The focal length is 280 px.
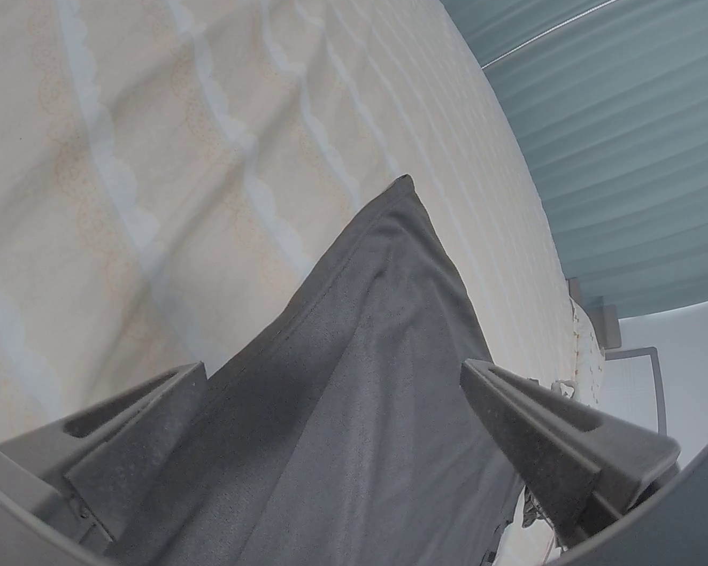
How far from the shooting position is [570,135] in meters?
1.055

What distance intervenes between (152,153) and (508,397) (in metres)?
0.177

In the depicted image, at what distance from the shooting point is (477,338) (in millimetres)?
320

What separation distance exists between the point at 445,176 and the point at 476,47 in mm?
1305

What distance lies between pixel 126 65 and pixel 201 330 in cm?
15.3

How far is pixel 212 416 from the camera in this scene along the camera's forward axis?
0.391ft

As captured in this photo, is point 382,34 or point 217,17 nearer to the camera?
point 217,17

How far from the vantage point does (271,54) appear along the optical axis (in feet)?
0.531

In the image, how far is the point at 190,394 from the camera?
8.6cm

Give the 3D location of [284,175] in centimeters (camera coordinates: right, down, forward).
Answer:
(-4.5, -6.9, 16.7)

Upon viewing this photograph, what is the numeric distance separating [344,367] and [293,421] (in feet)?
0.152

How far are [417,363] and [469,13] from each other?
161.2cm

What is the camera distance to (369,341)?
7.67 inches

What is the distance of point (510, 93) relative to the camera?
108.8 centimetres

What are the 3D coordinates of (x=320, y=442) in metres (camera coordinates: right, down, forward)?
(-0.019, 0.099, 0.161)

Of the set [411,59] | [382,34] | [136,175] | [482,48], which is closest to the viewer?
[136,175]

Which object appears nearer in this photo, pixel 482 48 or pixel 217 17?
pixel 217 17

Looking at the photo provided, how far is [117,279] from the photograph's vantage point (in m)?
0.098

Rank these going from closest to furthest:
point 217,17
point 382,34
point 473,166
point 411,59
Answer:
point 217,17
point 382,34
point 411,59
point 473,166

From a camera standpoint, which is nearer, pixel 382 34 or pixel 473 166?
pixel 382 34

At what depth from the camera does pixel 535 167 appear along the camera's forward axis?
4.099 ft

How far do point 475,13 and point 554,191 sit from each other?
101.1cm

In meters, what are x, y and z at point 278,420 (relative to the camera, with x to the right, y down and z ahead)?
(-0.039, 0.075, 0.141)
